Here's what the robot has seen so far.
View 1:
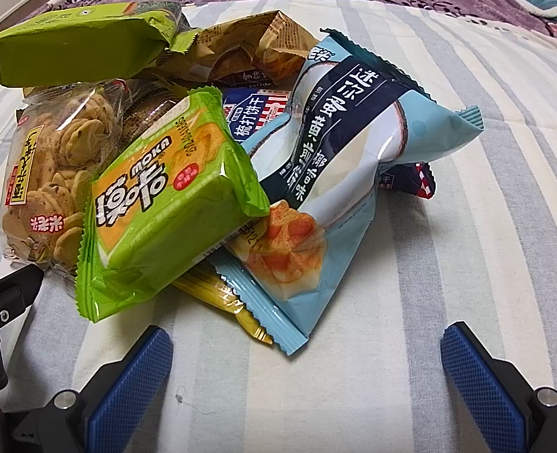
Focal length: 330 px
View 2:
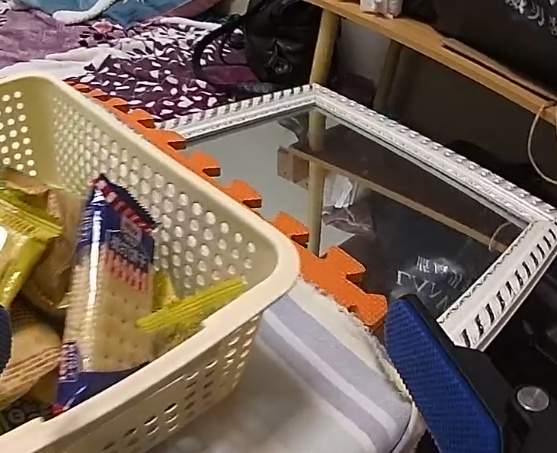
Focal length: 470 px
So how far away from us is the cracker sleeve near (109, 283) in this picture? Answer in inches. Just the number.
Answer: 8.1
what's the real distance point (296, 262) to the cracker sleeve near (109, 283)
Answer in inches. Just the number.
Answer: 3.4
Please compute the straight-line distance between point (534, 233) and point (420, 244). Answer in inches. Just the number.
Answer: 5.1
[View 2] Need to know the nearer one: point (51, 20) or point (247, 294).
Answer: point (247, 294)
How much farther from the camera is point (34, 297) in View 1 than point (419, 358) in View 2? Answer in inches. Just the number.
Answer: 1.0
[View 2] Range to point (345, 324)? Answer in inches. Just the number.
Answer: 12.1
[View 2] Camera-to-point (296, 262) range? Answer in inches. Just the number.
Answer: 8.1
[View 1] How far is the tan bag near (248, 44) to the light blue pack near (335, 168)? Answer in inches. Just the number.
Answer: 5.0
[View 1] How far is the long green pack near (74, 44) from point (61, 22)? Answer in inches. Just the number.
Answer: 0.6
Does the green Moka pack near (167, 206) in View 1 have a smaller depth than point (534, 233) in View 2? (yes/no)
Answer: yes
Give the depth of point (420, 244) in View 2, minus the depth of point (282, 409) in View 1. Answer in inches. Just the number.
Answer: 12.7
